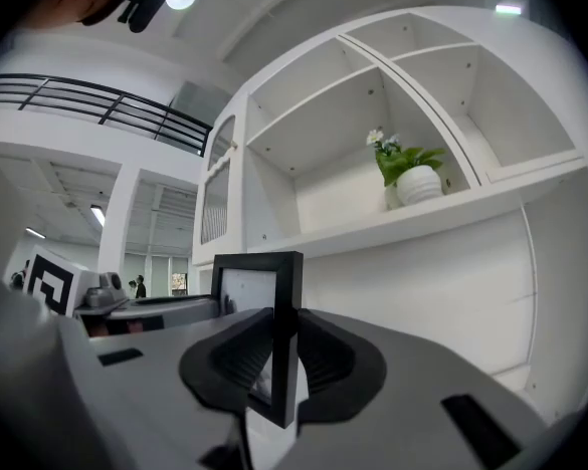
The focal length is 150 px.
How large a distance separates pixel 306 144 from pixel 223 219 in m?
0.323

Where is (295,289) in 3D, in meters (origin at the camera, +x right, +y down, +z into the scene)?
(0.001, 0.042, 0.113)

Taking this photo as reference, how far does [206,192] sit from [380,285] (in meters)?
0.649

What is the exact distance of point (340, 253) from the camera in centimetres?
48.3

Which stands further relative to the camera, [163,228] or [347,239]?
[163,228]

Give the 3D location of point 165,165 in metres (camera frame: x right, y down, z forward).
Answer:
(-1.461, -0.812, 1.314)

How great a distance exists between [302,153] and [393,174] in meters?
0.328

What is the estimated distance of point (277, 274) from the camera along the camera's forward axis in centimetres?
11.8

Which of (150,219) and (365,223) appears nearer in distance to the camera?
(365,223)

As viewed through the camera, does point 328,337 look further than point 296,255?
No

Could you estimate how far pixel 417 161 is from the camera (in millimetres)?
157

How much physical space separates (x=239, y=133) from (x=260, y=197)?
233 millimetres

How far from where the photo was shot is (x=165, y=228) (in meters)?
2.962

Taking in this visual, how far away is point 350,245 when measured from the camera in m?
0.327

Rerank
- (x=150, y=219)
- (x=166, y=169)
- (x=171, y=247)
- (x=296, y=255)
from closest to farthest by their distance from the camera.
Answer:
(x=296, y=255) → (x=166, y=169) → (x=150, y=219) → (x=171, y=247)

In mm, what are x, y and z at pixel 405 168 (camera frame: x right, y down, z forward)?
(151, -90, 171)

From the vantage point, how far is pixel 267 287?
121mm

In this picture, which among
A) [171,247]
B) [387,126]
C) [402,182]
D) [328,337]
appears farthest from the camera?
[171,247]

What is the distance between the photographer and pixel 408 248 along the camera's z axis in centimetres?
36.6

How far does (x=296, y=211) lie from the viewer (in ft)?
1.772

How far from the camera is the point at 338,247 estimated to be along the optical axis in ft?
1.100

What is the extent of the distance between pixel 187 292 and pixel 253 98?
710.7cm

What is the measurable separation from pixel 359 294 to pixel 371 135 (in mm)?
417
